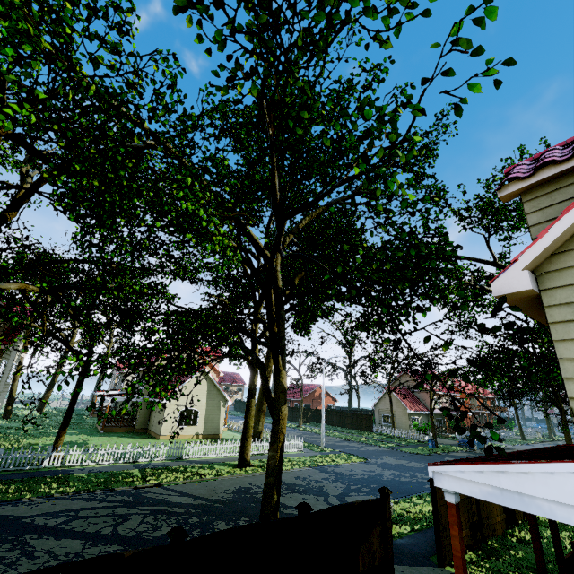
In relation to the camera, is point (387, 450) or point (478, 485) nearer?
point (478, 485)

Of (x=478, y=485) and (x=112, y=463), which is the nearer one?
(x=478, y=485)

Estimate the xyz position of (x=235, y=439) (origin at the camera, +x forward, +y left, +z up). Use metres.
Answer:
(28.56, 5.13, -15.13)

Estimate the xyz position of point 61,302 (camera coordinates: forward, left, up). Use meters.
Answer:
(10.65, 8.37, -0.58)

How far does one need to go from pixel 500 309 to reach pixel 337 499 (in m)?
14.2

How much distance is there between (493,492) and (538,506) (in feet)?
1.68

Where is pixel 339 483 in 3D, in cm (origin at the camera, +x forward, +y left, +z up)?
(1669, -305, -1145)

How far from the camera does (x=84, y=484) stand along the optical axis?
13.8 meters

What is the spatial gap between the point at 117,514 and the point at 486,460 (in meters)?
13.0

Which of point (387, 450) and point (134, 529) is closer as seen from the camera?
point (134, 529)

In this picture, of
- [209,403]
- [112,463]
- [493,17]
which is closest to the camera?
[493,17]

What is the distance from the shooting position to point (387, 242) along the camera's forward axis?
5.30 m

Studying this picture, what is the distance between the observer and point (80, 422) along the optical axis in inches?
1298

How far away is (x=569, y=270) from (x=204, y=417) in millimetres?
29918

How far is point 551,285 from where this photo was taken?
419 centimetres

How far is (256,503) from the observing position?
12.9m

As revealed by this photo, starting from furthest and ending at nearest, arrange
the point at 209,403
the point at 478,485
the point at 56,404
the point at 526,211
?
the point at 56,404, the point at 209,403, the point at 526,211, the point at 478,485

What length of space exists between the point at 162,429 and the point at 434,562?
23550 mm

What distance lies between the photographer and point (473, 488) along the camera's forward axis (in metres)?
4.36

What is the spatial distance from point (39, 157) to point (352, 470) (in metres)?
23.2

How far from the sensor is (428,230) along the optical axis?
1192cm

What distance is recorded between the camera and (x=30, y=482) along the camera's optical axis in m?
13.5

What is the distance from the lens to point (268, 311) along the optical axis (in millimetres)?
9750
